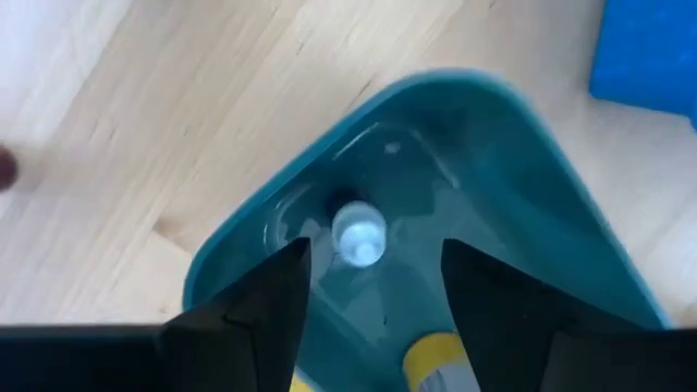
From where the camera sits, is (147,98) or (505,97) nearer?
(505,97)

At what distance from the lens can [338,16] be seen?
13.1 cm

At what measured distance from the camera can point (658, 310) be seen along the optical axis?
103mm

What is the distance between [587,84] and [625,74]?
2.3cm

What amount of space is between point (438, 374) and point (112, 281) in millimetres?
138

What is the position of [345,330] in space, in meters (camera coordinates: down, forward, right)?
(0.060, 0.156, 0.000)

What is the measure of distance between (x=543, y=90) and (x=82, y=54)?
0.18 meters

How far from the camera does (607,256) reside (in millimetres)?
102

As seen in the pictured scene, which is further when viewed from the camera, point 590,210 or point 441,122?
point 441,122

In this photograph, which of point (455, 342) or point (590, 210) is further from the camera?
point (455, 342)

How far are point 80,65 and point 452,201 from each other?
150 mm

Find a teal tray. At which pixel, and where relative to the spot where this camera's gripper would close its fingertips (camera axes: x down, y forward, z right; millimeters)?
(523, 186), offset (-21, 5, 47)

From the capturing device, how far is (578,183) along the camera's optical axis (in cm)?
9.1

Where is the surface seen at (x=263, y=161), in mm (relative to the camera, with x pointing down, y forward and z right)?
(-13, 140, -33)

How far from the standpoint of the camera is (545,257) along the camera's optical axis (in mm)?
138

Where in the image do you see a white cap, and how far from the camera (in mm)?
(357,235), 103 mm

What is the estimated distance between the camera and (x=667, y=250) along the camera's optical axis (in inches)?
6.78

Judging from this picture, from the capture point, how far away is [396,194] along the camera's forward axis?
0.15 metres

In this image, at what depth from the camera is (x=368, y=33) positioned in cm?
13.3
